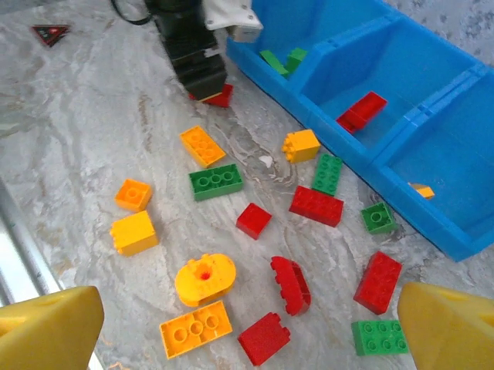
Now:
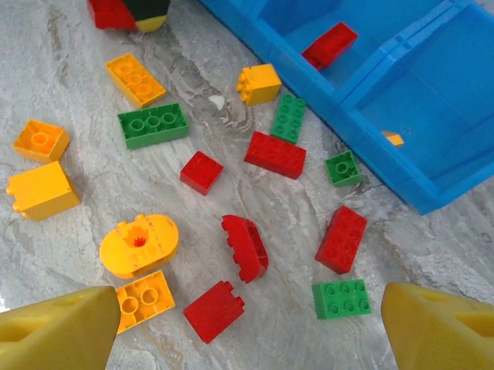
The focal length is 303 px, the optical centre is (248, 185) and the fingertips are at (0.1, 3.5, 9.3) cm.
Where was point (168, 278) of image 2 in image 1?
[226, 308]
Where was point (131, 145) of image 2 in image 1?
[198, 197]
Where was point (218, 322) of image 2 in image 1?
[267, 348]
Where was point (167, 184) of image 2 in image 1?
[226, 230]
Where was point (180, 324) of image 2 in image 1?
[235, 350]
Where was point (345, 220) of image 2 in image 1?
[380, 265]
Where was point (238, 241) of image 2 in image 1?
[284, 279]
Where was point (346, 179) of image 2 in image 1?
[381, 227]
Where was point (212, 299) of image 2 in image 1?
[262, 327]
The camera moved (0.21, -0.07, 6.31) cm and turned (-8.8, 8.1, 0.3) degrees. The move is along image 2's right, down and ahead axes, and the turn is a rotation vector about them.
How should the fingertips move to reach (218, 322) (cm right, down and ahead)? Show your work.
In image 1: (267, 348)
Lens distortion: small
Corrected for the turn = (267, 348) rotated by (8.8, -8.1, -0.3) degrees = (225, 292)
Parallax in y = 292 - 322 = -30 px
Pixels from centre = 292 - 185 = 107 px
Depth = (focal length * move down - pixels from centre * move ahead) / parallax = (303 * (-0.07) - 107 * 6.31) / (-30) = (-21.21 - 675.17) / (-30) = -696.38 / (-30) = 23.2 cm
Right of the camera = (x - centre x) * depth / focal length = (218 - 248) * 23.2 / 303 = -2.3 cm
Down from the camera = (y - centre y) * depth / focal length = (322 - 185) * 23.2 / 303 = 10.5 cm
Offset = (right, down, depth) - fingertips = (-2.3, 10.5, 23.2) - (0.1, 3.5, 9.3) = (-2.4, 7.0, 13.9) cm
Between the fingers? no
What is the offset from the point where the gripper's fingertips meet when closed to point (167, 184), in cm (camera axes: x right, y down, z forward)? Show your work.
In image 1: (226, 230)
Lens distortion: small
Corrected for the turn = (226, 230) rotated by (8.8, -8.1, -0.3) degrees = (183, 184)
Parallax in x = 183 - 167 = 16 px
Pixels from centre = 183 - 248 = -65 px
Depth = (focal length * move right - pixels from centre * move ahead) / parallax = (303 * 0.21 - (-65) * 6.31) / 16 = (63.63 - (-410.15)) / 16 = 473.78 / 16 = 29.6 cm
Right of the camera = (x - centre x) * depth / focal length = (167 - 248) * 29.6 / 303 = -7.9 cm
Down from the camera = (y - centre y) * depth / focal length = (184 - 185) * 29.6 / 303 = -0.1 cm
Offset = (right, down, depth) - fingertips = (-7.9, -0.1, 29.6) - (0.1, 3.5, 9.3) = (-8.0, -3.6, 20.3) cm
Between the fingers? no
